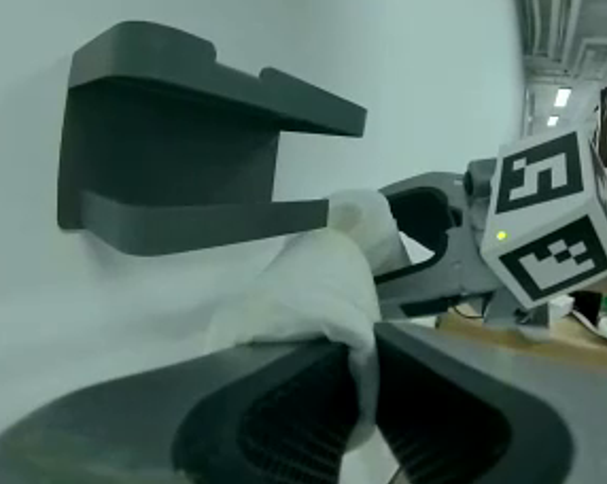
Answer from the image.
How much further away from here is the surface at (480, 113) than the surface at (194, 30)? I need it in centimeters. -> 77.6 cm.
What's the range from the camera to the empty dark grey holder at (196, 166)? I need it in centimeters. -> 22.2 cm.
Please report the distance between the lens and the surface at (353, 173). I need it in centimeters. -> 38.7 cm.
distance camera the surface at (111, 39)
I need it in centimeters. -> I'd estimate 9.3 cm.
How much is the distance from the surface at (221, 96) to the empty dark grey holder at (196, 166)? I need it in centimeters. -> I'd say 10.9 cm.
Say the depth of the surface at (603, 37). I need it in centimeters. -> Somewhere near 187.3 cm.
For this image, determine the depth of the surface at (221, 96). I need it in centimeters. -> Approximately 12.2 cm.
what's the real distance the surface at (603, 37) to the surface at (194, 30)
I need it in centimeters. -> approx 386.0 cm
